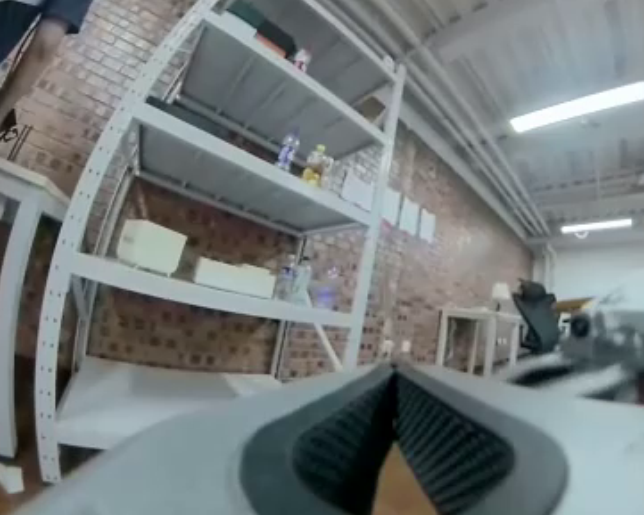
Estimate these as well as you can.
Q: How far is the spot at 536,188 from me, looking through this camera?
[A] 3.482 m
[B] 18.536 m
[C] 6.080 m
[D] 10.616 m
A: A
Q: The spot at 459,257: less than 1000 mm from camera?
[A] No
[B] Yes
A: A
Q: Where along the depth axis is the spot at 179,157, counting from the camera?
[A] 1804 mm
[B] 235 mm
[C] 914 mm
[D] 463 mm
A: C
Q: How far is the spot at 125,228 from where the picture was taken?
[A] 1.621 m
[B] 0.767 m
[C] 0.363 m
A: B
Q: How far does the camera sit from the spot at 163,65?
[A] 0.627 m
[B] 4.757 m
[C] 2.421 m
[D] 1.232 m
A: A
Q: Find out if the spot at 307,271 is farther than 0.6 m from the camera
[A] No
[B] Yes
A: B
